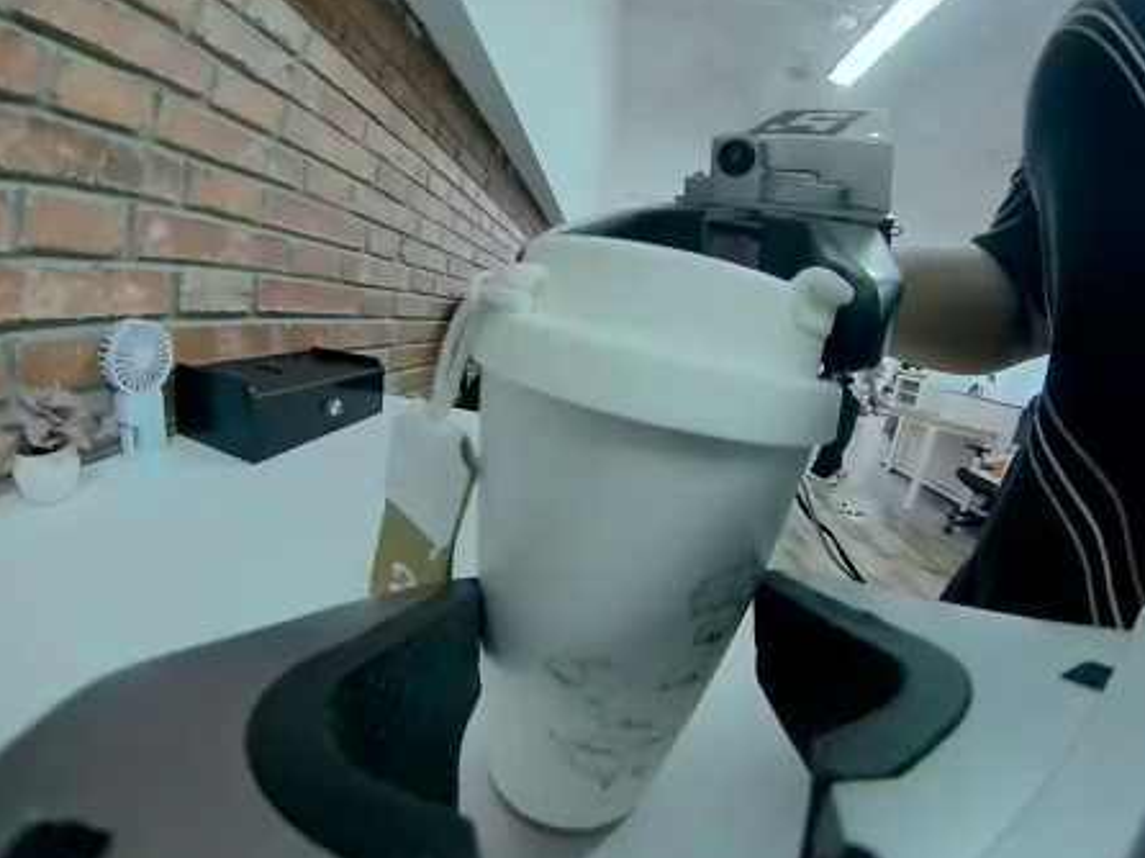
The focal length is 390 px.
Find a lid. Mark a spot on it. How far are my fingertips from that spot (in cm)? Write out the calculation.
Where the fingertips would meet: at (639, 570), depth: about 11.0 cm
Lid: at (648, 335), depth: about 5.5 cm
Forward = object depth - fingertip depth = 5.5 - 11.0 = -5.5 cm
Right of the fingertips: about -0.3 cm
Down from the fingertips: about -6.2 cm
Total distance = sqrt(forward^2 + right^2 + down^2) = sqrt((-5.5)^2 + (-0.3)^2 + (-6.2)^2) = 8.3 cm
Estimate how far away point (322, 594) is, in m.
0.191
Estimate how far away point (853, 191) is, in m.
0.138
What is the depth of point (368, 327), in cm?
66.4
